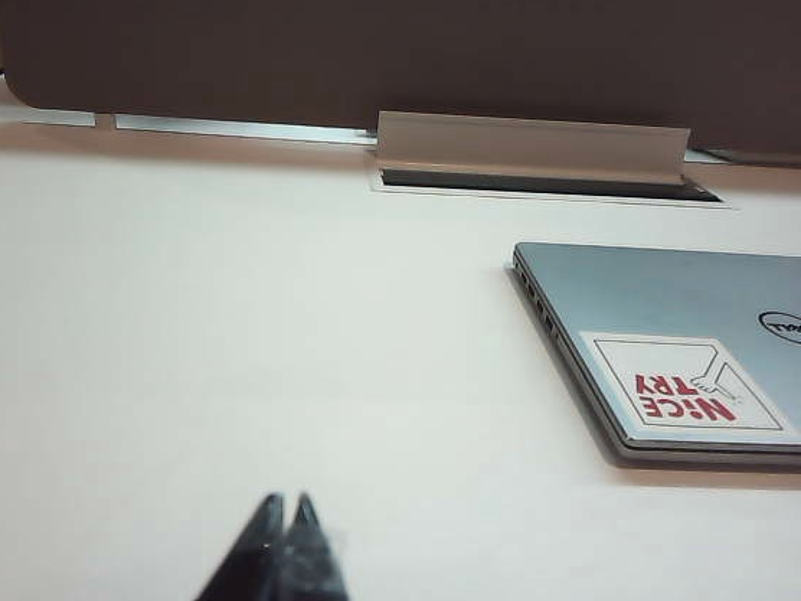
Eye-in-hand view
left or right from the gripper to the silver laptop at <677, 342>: Right
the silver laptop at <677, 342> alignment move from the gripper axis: Right: 21.1 centimeters; down: 16.8 centimeters
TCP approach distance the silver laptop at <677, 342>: 27.3 centimeters
